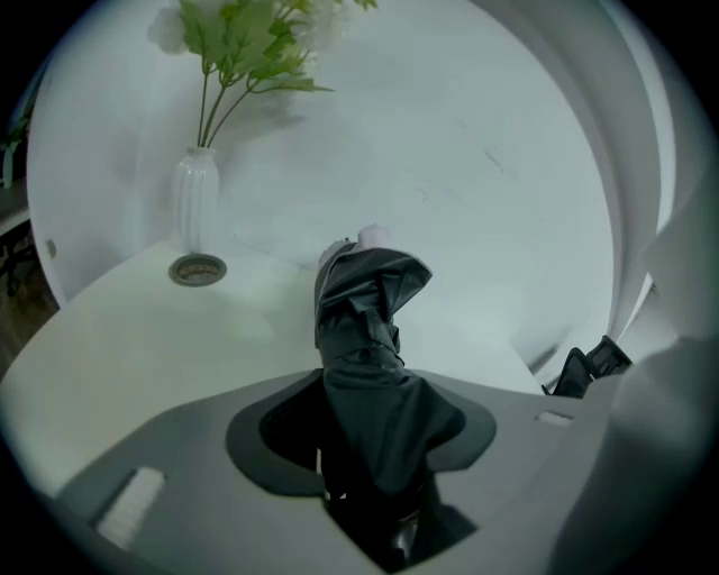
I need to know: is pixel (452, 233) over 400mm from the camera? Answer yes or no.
No.
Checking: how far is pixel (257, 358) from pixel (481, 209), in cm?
33.9cm.
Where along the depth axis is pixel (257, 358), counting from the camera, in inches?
4.5in.
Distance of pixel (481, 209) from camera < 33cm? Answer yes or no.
Yes.
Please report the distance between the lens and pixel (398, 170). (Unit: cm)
19.0cm.
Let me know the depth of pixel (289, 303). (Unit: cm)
17.8cm.
